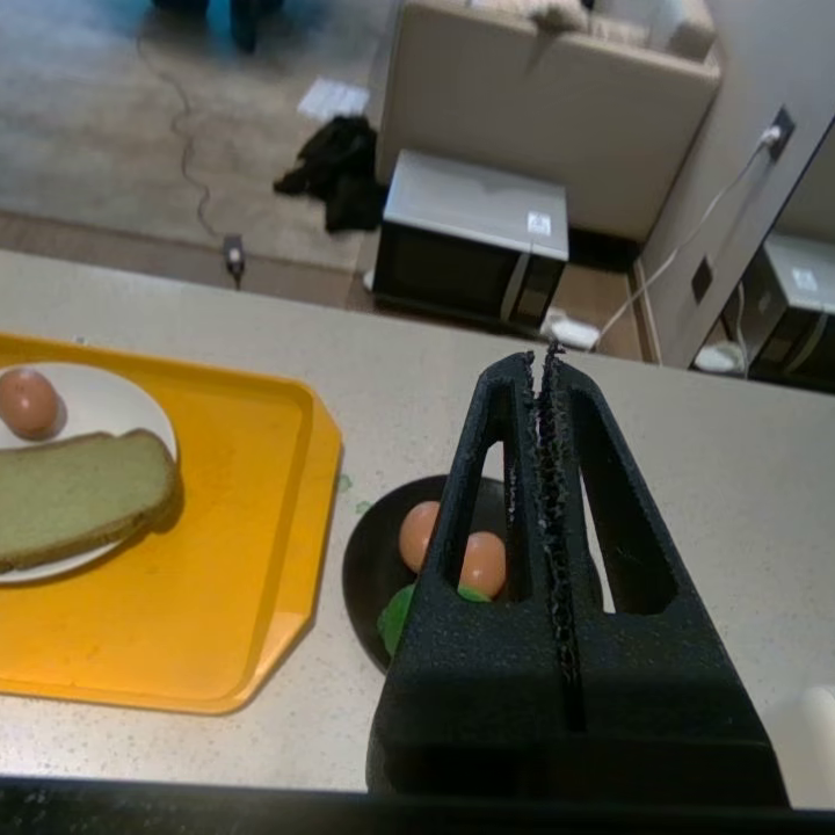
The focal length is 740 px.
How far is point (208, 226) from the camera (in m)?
2.09
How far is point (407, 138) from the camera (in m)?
2.05
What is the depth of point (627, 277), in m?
2.41
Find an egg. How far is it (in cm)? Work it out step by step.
Location: (28, 407)
Endpoints: (6, 372), (49, 436)
Size in the image = √((49 − 6)² + (436 − 372)²) = 77 px
Physical size ≈ 5.7 cm
Distance = focal length × physical size ÷ size in the image = 740 × 5.7 ÷ 77 = 54.8 cm
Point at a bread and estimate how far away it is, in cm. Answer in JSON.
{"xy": [65, 494], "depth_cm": 53.1}
